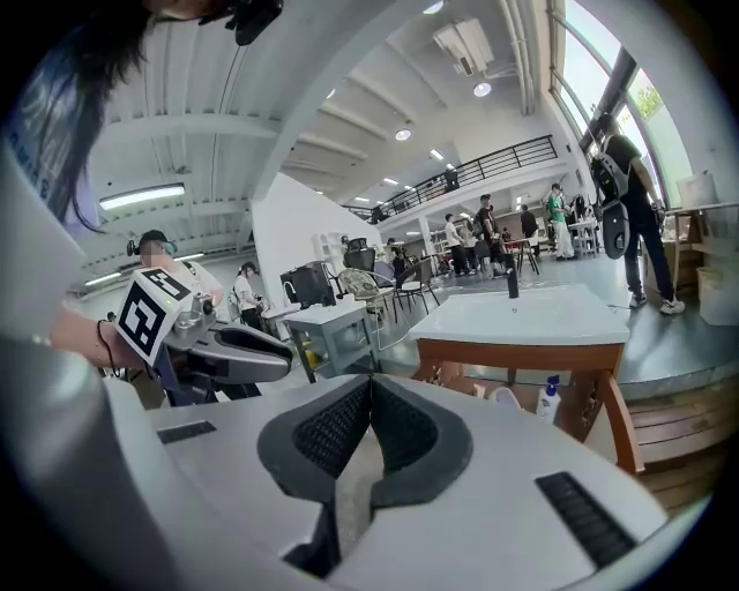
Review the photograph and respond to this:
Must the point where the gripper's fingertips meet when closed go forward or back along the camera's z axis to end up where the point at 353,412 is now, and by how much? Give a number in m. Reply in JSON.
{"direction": "back", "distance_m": 0.026}

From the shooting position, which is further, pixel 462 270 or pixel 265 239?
pixel 462 270

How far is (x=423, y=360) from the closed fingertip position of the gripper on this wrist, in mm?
522

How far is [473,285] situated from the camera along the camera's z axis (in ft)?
9.60

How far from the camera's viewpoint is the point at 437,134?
4.30m

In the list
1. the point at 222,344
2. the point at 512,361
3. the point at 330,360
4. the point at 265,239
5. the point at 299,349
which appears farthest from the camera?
the point at 265,239

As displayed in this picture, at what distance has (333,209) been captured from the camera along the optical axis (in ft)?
15.45

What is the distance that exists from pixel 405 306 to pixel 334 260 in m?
2.37

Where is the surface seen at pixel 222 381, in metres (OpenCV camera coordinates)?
(-0.151, 0.093, 0.132)

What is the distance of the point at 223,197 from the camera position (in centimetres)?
231.2

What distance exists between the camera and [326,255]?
409.3 cm

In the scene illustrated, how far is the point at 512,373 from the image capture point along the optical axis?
520 mm

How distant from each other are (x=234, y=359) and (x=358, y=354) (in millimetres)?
1160

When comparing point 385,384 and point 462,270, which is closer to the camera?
point 385,384

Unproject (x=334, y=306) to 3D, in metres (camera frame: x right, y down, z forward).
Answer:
(-0.324, 0.144, 1.473)

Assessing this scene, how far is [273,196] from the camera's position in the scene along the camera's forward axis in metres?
3.01

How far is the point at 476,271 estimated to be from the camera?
13.002ft

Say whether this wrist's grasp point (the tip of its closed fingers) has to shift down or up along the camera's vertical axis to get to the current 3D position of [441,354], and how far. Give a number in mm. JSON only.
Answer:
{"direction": "down", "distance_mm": 152}

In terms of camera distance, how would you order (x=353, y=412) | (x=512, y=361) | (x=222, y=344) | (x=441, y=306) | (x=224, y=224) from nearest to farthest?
(x=353, y=412)
(x=222, y=344)
(x=512, y=361)
(x=441, y=306)
(x=224, y=224)

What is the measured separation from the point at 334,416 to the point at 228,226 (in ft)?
16.47

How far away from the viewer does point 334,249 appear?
426.8cm

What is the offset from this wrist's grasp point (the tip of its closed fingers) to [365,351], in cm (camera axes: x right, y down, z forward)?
(-4.3, 41.0, 115.7)

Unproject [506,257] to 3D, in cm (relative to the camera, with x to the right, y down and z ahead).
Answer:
(51.8, -12.3, 57.3)

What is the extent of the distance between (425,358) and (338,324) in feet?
2.26

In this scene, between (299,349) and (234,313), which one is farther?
(234,313)

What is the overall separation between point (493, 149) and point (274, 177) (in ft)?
19.93

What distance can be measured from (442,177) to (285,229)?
5427 mm
